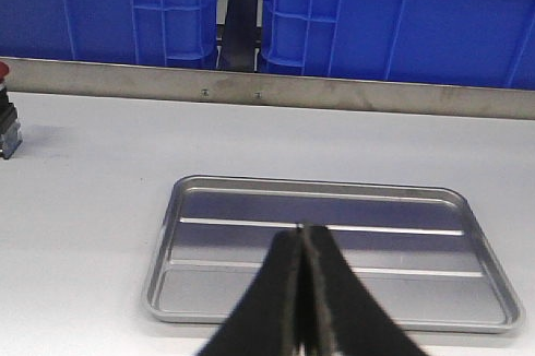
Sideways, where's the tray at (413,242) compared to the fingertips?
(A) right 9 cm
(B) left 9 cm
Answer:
(A)
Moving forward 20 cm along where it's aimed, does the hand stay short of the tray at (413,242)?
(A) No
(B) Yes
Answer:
(B)
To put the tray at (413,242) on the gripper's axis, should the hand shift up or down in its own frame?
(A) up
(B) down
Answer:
(B)
